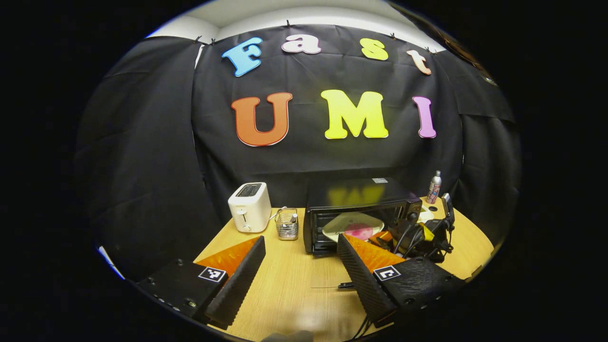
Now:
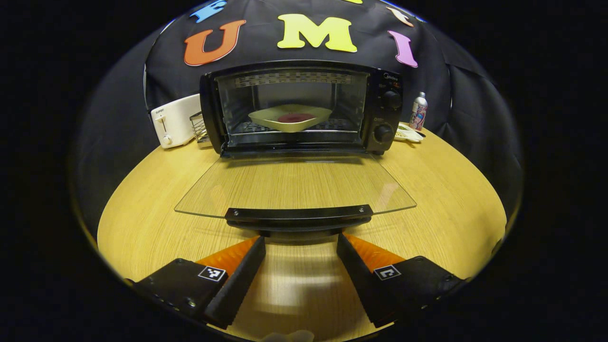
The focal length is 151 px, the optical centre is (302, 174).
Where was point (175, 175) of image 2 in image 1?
[271, 262]
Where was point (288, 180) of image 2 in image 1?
hidden
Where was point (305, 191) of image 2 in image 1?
hidden
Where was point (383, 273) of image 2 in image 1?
on the gripper
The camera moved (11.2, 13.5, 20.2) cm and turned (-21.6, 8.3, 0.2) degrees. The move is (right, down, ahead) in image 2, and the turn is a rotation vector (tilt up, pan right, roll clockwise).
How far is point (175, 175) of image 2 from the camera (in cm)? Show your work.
Match in image 1: (271, 262)
Lens distortion: too large to triangulate
Depth ≈ 23.0 cm
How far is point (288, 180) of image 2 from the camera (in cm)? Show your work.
Match in image 1: hidden, so can't triangulate
Depth ≈ 22.3 cm
